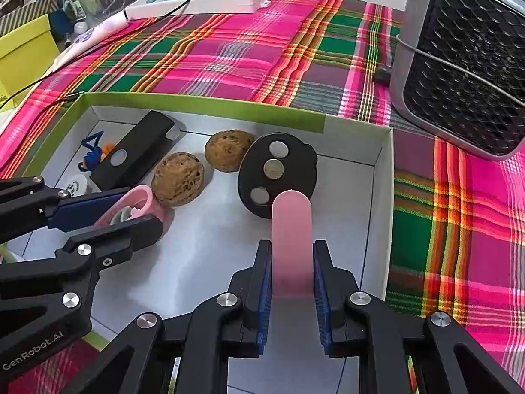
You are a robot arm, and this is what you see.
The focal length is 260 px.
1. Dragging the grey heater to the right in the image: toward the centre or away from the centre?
Away from the centre
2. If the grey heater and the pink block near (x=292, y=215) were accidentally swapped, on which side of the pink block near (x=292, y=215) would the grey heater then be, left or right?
Left
